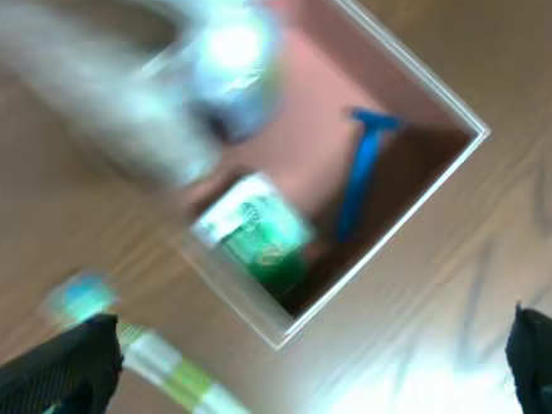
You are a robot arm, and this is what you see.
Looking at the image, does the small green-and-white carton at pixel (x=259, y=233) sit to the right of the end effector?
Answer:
No
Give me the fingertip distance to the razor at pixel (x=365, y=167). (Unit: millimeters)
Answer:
About 272 mm straight-line.
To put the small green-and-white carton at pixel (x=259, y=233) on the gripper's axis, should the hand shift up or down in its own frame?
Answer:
The gripper should go down.
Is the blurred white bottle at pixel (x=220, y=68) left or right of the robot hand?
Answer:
I'm going with left.
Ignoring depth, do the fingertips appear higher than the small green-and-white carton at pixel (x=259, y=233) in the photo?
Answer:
No.
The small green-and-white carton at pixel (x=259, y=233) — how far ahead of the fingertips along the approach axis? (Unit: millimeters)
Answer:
I'd say 199 mm.
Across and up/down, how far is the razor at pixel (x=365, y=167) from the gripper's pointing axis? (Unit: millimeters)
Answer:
Aligning the claw with the razor at pixel (x=365, y=167) in gripper coordinates takes 53 mm to the right and 69 mm down.
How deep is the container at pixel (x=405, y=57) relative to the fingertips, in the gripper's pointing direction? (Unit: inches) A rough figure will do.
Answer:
9 in from the fingertips.
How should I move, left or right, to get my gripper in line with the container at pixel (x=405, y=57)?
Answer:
For the container at pixel (x=405, y=57), it's right.
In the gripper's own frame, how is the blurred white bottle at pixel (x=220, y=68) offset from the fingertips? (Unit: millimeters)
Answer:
Move the gripper 51 mm to the left, 28 mm up and 185 mm forward.
